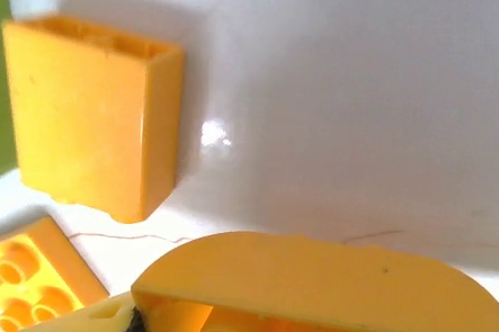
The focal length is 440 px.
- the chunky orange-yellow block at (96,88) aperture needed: 1.3 inches
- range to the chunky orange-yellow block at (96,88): 3.4 inches
